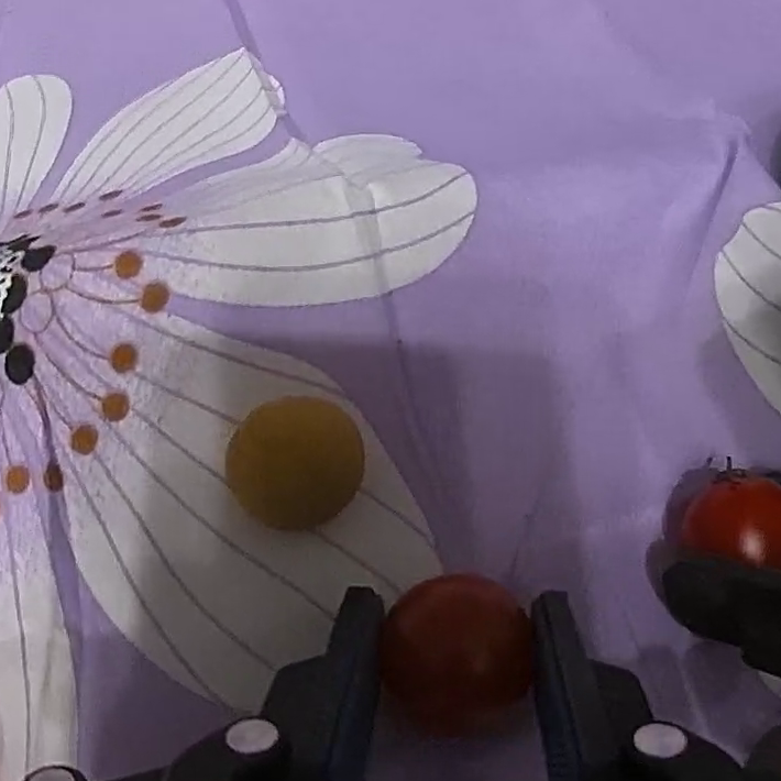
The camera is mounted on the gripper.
After turning the picture upside down, would the small red tomato located at <747, 519> end up nearer the top edge than the dark red tomato located at <460, 644>?
A) no
B) yes
-> A) no
If this photo were flipped horizontally, left to right, would the dark red tomato located at <460, 644> be on the left or right side of the tan round fruit located at <295, 460>?
A) left
B) right
-> A) left
If a tracker's offset is estimated x minus true x (rightward positive), and it put the estimate on the small red tomato located at <747, 519> when the truth was the dark red tomato located at <460, 644>, is the offset negative or positive?
A) positive
B) negative
-> A) positive
Scanning this photo from top to bottom, which of the small red tomato located at <747, 519> or the dark red tomato located at <460, 644> do you reach last?
A) the dark red tomato
B) the small red tomato
-> A) the dark red tomato
If you packed items into a bag while scanning the picture left to right, would the small red tomato located at <747, 519> go in after the tan round fruit located at <295, 460>?
A) yes
B) no
-> A) yes
